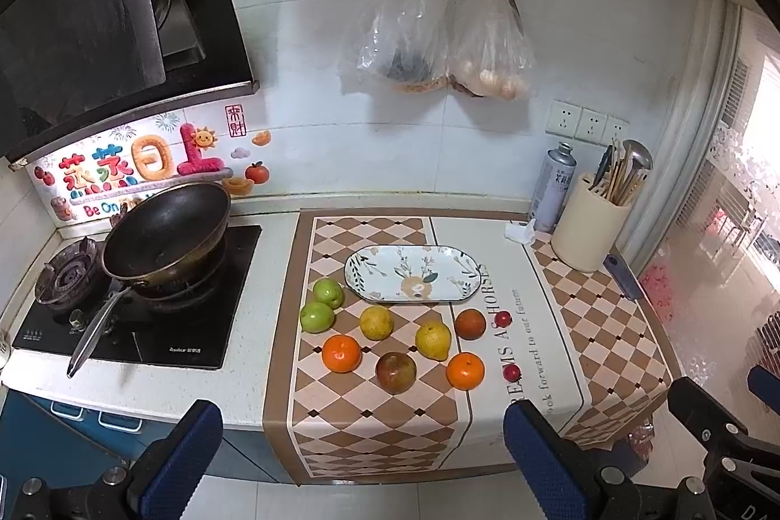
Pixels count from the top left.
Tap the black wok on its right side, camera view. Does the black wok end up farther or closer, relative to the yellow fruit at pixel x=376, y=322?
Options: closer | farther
farther
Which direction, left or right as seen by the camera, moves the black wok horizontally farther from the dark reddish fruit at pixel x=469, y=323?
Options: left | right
left
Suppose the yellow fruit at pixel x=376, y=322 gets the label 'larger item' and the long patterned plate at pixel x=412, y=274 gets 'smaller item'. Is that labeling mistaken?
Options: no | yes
yes
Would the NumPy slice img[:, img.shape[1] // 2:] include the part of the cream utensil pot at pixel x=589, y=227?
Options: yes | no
yes
